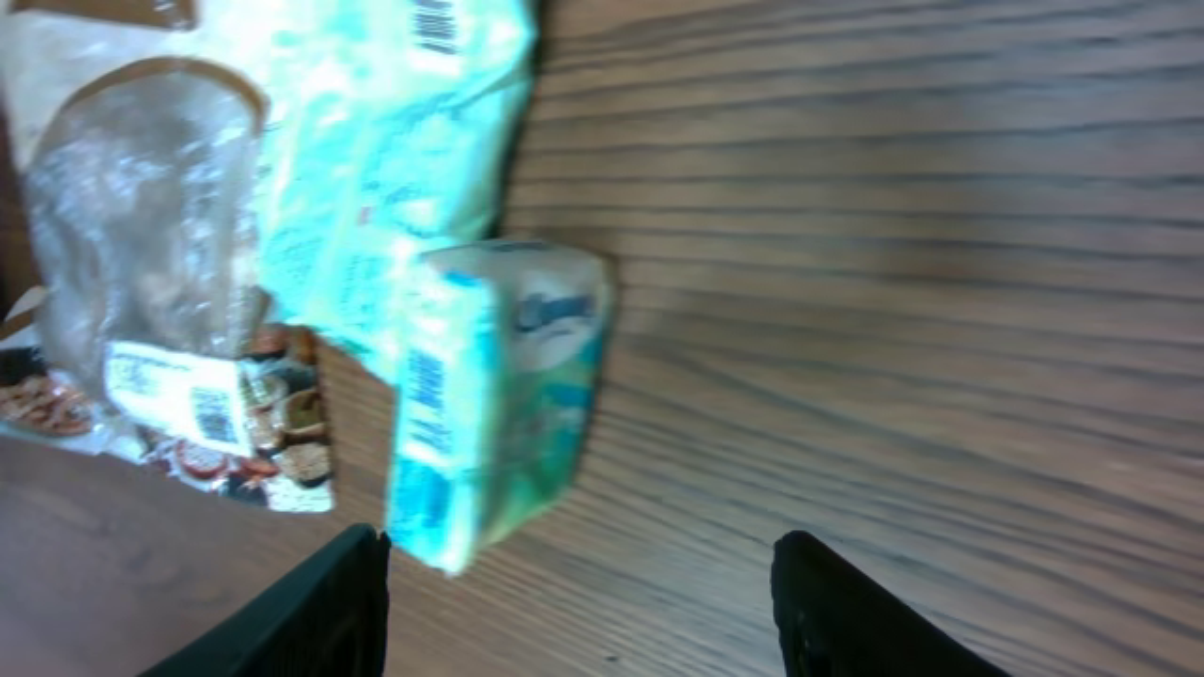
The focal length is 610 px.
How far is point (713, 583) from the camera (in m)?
0.17
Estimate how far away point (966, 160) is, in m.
0.12
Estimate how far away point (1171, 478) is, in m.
0.12
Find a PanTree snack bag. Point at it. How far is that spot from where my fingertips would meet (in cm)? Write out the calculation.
Where the fingertips would meet: pixel (595, 559), depth ≈ 9.5 cm
PanTree snack bag: pixel (508, 303), depth ≈ 12.6 cm
Forward = object depth − fingertip depth = 12.6 − 9.5 = 3.1 cm
Right of the fingertips ≈ -1.8 cm
Down from the fingertips ≈ -4.1 cm
Straight-line distance = √(forward² + right² + down²) = √(3.1² + (-1.8)² + (-4.1)²) = 5.4 cm
